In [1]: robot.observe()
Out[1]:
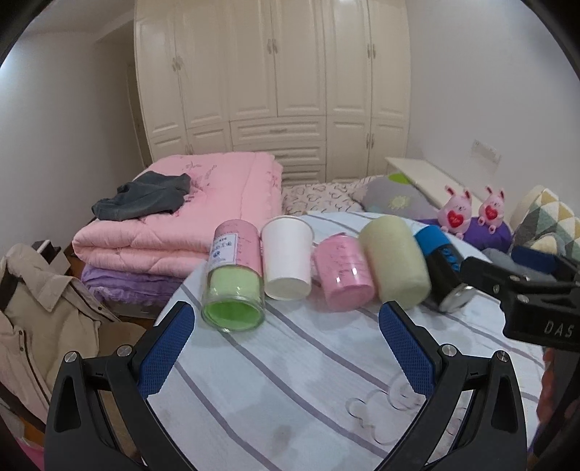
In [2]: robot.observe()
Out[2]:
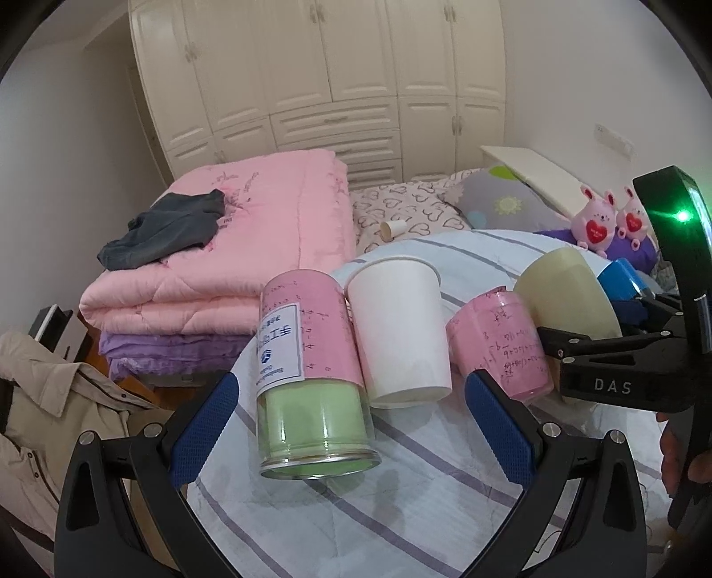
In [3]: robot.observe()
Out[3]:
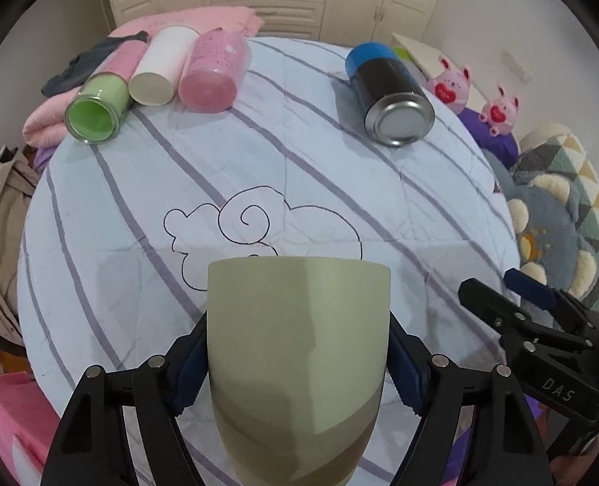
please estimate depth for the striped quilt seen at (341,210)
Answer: 6.5in
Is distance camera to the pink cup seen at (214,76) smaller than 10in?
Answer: Yes
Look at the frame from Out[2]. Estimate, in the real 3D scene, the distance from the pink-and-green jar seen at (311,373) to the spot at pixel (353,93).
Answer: 67.3in
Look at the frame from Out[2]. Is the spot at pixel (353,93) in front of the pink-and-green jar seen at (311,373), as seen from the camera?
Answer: No
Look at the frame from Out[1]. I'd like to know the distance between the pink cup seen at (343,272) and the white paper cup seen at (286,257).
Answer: 2.5in
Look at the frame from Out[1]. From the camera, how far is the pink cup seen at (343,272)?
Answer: 8.9in
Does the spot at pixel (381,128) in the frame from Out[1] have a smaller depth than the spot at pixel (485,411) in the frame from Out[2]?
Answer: No
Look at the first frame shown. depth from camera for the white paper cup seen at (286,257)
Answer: 9.7in
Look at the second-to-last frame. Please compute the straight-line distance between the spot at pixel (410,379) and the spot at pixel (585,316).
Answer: 5.1in
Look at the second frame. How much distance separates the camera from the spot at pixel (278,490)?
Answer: 5.6in
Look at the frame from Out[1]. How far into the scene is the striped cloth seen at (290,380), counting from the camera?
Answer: 7.2in
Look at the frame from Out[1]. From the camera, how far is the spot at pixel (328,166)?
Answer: 73.8in
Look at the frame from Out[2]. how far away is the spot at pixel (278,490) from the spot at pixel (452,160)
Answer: 78.4in
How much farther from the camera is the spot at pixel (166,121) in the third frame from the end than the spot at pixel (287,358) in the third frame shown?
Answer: 58.0in
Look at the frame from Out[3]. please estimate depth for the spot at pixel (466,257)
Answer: 6.4in
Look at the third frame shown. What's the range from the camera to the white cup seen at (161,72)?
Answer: 6.0in
